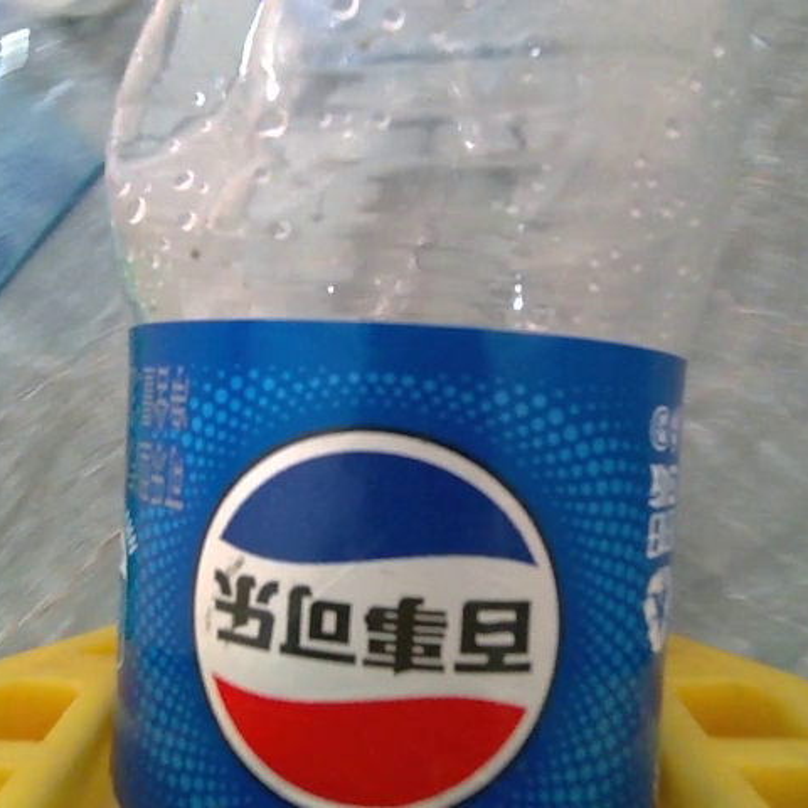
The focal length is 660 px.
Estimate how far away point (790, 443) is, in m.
0.134
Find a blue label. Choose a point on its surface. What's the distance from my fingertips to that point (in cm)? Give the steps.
Where the fingertips would meet: at (376, 646), depth ≈ 9.3 cm
Blue label: at (398, 531), depth ≈ 4.9 cm
Forward = object depth - fingertip depth = 4.9 - 9.3 = -4.4 cm
Right of the fingertips ≈ 0.1 cm
Down from the fingertips ≈ -2.5 cm
Straight-line distance = sqrt(forward^2 + right^2 + down^2) = sqrt((-4.4)^2 + 0.1^2 + (-2.5)^2) = 5.1 cm
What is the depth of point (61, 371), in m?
0.216
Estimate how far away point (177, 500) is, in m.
0.054
